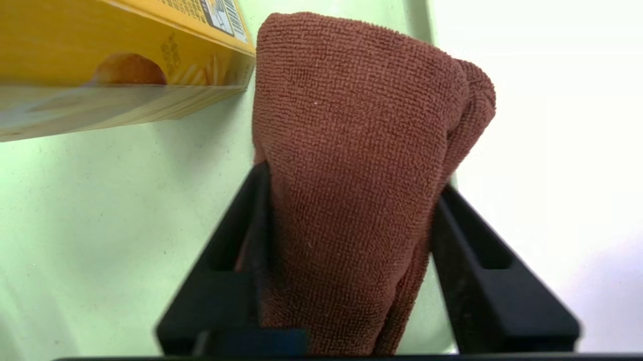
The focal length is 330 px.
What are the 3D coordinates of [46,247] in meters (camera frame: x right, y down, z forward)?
(-0.159, 0.038, 0.185)

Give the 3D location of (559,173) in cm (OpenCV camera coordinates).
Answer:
(11.2, -0.4, 15.0)

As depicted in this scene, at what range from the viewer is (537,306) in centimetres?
7.5

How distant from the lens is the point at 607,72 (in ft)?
0.45

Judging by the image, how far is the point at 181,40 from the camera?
0.08 meters

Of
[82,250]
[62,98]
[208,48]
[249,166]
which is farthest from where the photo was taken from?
[82,250]

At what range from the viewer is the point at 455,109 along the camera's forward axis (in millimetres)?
100

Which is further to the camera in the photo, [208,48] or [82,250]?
[82,250]

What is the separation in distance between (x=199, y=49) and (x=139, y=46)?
0.03 m

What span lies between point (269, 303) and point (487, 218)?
4.41 inches

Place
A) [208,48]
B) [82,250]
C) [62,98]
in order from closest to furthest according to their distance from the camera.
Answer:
1. [62,98]
2. [208,48]
3. [82,250]

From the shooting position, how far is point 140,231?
6.97 inches

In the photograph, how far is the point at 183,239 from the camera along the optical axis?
17.6cm

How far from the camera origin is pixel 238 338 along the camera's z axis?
65 mm

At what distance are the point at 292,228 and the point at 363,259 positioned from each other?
26 mm

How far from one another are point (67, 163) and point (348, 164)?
161 millimetres

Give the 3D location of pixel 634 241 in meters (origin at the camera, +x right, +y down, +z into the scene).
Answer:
(0.151, 0.029, 0.155)

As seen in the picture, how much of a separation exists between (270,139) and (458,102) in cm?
6.2

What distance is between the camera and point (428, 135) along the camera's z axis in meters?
0.10

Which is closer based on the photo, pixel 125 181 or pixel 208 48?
pixel 208 48

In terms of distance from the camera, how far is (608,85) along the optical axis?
0.457ft

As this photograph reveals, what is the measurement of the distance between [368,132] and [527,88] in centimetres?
9.4

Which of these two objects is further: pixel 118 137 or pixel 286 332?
pixel 118 137
